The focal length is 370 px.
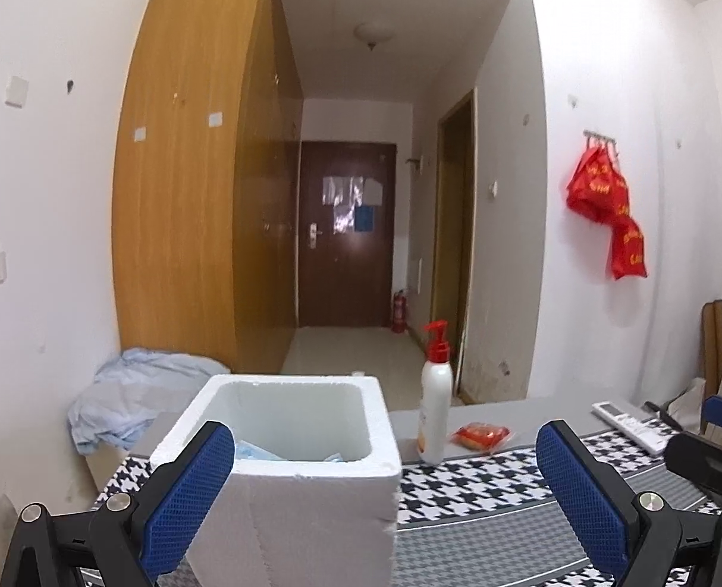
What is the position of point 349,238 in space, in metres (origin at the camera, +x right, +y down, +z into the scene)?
(-0.128, -0.599, 3.946)

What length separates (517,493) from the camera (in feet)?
1.269

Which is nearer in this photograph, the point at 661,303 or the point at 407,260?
the point at 661,303

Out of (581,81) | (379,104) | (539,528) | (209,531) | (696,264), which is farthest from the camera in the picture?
(379,104)

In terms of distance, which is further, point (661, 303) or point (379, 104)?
point (379, 104)

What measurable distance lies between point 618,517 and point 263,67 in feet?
6.715

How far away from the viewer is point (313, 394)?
36.6 centimetres

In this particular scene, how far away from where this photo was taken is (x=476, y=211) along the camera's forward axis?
211.3 cm

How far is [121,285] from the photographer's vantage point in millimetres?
1370

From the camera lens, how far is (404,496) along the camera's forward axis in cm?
40.1

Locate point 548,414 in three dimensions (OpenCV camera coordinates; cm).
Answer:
(34.6, 22.2, 58.9)

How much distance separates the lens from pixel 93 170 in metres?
1.124

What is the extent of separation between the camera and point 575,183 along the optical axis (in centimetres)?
126.4

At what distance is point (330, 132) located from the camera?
375.0cm

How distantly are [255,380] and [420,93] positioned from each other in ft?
12.419

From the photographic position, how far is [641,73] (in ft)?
4.127

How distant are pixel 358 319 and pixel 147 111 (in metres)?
3.172

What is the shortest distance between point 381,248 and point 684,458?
12.910 ft

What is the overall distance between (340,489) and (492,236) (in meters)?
1.894

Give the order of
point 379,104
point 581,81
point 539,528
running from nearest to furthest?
point 539,528 → point 581,81 → point 379,104

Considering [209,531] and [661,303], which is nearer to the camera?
[209,531]

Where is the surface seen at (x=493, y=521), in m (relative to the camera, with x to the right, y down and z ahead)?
(0.150, 0.261, 0.342)

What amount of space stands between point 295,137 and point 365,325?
2.154 meters
